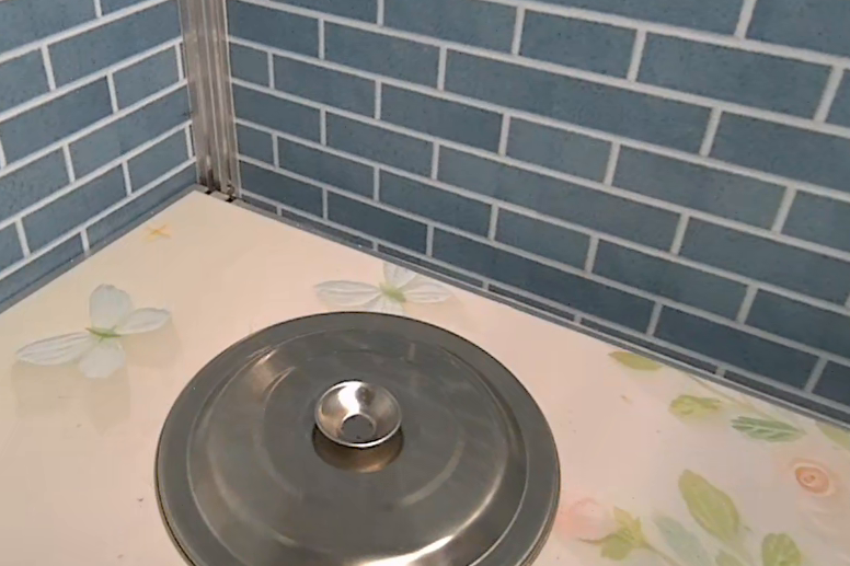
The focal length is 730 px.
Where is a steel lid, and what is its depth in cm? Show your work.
Position in the image: (357, 453)
Endpoints: (158, 474), (558, 474)
Apparent span = 558 - 158 = 400 px
Physical span ~ 25.5 cm
Distance from the camera = focal length * physical span / apparent span = 730 * 25.5 / 400 = 46.5 cm
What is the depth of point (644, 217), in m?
0.581
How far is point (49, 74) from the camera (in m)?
0.592
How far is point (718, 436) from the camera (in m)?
0.506
